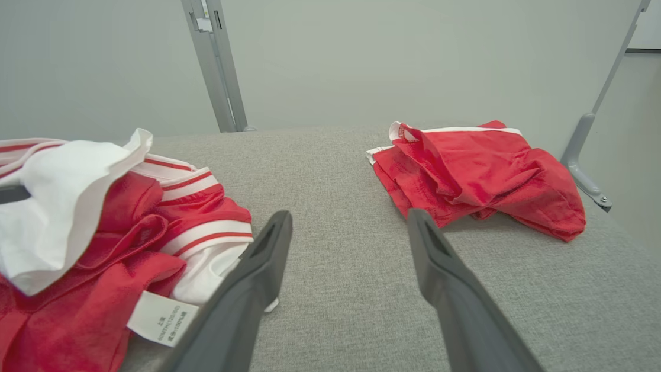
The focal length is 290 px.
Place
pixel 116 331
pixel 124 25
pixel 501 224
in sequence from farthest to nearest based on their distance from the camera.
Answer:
pixel 124 25 > pixel 501 224 > pixel 116 331

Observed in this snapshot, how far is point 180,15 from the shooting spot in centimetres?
58.1

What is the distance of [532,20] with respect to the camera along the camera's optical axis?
64.8 cm

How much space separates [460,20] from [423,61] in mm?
110

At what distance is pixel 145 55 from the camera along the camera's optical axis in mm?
616

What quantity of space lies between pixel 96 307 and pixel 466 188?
25.7 cm

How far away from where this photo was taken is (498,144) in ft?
0.94

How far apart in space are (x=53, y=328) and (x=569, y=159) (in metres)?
1.18

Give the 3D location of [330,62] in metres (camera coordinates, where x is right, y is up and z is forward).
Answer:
(0.000, 0.280, 0.666)

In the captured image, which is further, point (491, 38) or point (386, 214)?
point (491, 38)

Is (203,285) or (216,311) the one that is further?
(203,285)

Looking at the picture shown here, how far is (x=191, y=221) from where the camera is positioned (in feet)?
0.68

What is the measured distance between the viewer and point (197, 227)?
206mm

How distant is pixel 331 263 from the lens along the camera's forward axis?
225mm

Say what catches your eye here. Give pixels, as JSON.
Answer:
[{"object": "garment", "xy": [79, 238]}]

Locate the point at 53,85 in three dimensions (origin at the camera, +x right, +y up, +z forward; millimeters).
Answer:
(-602, 220, 626)

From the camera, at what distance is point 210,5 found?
58.3 centimetres

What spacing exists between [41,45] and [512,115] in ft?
3.66
